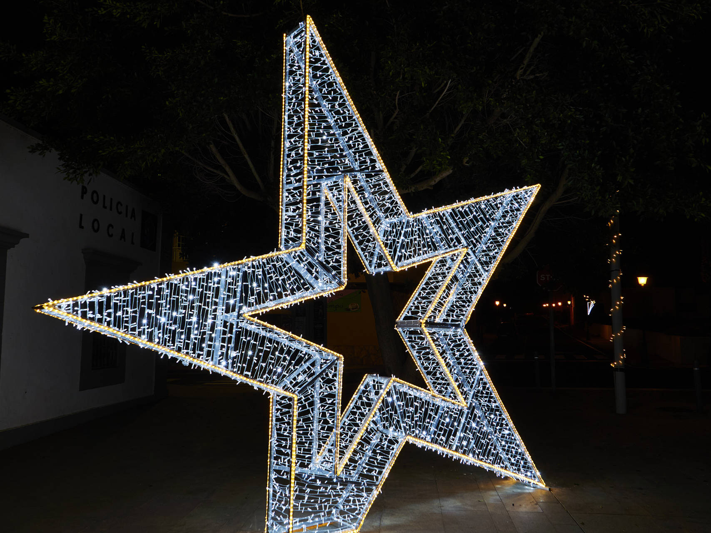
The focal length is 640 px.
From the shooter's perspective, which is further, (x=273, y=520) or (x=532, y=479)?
(x=532, y=479)

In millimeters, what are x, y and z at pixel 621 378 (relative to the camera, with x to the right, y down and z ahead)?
(4481, 1888, 10791)

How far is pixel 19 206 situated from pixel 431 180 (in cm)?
565

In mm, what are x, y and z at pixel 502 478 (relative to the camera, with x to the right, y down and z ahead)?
(1546, 2232, 6733)

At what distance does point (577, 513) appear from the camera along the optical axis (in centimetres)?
544

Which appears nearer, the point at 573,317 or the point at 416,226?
the point at 416,226

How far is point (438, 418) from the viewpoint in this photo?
18.1 ft

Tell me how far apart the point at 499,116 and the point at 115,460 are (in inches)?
265

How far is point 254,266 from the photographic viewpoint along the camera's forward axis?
4654mm

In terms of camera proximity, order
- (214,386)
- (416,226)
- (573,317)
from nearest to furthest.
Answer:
(416,226)
(214,386)
(573,317)

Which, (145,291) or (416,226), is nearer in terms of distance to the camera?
(145,291)

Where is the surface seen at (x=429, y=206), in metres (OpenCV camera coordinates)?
(1.28, -1.03, 11.01)

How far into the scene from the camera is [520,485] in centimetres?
641

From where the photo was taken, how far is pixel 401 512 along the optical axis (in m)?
5.50

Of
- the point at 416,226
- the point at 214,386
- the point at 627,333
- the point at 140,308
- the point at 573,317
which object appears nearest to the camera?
the point at 140,308

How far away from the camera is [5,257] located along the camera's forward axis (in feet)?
26.7

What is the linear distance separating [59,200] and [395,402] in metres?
6.63

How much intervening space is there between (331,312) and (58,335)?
1186 cm

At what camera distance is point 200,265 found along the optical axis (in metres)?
14.9

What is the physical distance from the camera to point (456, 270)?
18.7ft

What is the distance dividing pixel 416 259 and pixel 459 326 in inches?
29.9

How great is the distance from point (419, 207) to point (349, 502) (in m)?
6.64

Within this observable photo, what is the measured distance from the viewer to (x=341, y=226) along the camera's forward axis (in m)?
5.00
